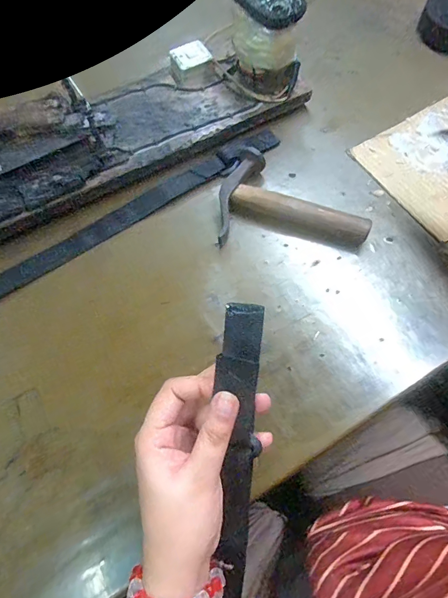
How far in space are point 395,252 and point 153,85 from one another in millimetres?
370

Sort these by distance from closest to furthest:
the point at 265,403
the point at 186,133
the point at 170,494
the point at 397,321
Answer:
the point at 170,494 < the point at 265,403 < the point at 397,321 < the point at 186,133

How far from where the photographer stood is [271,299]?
370 millimetres

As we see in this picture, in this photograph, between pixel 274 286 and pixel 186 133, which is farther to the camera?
pixel 186 133

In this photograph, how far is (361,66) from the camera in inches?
19.84

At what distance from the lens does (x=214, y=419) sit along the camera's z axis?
0.710 feet

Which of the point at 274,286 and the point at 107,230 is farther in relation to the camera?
the point at 107,230

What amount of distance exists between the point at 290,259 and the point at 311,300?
5.2cm

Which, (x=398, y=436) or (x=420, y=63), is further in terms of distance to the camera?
(x=420, y=63)

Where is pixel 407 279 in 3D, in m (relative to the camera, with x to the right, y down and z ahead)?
(0.191, -0.020, 0.379)

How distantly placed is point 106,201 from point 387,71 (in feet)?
1.386

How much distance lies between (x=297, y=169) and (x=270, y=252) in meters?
0.126

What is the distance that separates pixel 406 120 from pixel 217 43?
28.1 cm

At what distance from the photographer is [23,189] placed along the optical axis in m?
0.402

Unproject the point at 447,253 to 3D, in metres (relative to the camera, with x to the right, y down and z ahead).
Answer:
(0.239, -0.048, 0.391)

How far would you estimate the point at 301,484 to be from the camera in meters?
0.445

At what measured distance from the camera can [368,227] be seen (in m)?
0.383

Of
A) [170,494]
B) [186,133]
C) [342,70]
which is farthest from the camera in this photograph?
[342,70]

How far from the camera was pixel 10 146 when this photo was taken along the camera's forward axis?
39.7 cm

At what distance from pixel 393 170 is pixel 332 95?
140 mm

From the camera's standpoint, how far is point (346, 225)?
39.0 cm

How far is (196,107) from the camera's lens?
459 millimetres

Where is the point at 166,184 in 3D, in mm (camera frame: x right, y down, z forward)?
(-69, -137, 436)
